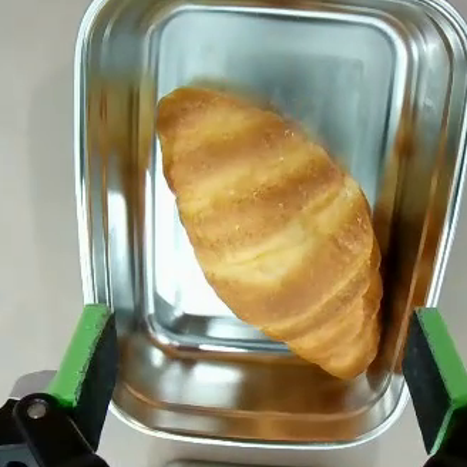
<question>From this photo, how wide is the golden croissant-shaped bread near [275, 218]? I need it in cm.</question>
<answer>Close to 6.6 cm.</answer>
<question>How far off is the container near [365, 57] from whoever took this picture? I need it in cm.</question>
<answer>Around 19.9 cm.</answer>
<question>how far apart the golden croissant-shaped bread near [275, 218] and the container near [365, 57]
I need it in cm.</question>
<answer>Somewhere around 7.5 cm.</answer>
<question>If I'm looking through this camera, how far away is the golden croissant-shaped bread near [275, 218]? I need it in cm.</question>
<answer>17.6 cm or so.</answer>
